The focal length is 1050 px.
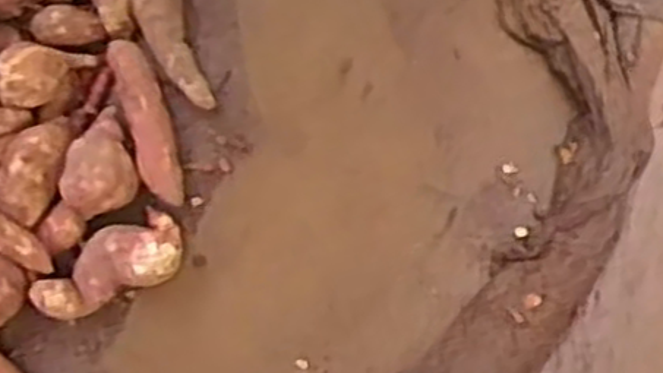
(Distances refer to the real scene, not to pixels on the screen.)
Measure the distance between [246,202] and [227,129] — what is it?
11.6 cm

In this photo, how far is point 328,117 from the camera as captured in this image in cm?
143.5

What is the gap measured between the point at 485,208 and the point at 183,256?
0.389 m

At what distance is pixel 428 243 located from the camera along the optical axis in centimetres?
133.2

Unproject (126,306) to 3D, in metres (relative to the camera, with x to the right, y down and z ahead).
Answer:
(-0.257, 0.152, 1.356)

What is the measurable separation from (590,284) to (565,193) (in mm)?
116

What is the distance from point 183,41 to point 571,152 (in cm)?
54.6

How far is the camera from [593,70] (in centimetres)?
130.9

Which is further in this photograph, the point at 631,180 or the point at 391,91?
the point at 391,91

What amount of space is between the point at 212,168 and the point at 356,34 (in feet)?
0.887

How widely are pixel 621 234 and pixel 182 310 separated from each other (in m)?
0.558

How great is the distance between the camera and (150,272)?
1313 millimetres

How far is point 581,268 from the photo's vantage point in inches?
49.12

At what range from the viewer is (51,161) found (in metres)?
1.412

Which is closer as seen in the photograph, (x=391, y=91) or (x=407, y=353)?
(x=407, y=353)

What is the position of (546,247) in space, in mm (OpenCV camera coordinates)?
(261, 74, 1256)

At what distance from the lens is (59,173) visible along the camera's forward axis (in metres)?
1.403

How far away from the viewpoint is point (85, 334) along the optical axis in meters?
1.407

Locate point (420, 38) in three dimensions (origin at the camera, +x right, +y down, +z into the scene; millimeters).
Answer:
(124, -203, 1447)

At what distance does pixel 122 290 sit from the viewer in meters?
1.351
